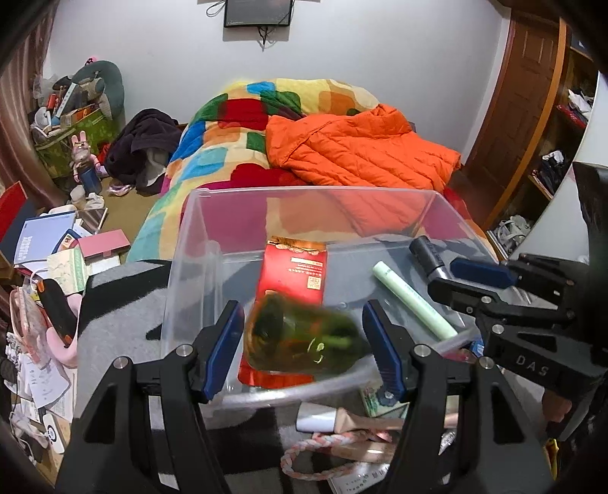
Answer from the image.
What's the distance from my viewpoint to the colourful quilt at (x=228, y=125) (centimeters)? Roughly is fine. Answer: 60 centimeters
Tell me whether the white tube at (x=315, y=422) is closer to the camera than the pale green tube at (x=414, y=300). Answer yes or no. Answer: Yes
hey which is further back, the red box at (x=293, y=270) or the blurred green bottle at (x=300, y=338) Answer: The red box
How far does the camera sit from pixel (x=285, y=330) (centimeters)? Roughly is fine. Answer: 9 centimeters
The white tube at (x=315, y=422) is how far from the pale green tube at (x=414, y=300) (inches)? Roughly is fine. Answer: 5 inches
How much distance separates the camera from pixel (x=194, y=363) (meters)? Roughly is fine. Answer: 0.07 meters
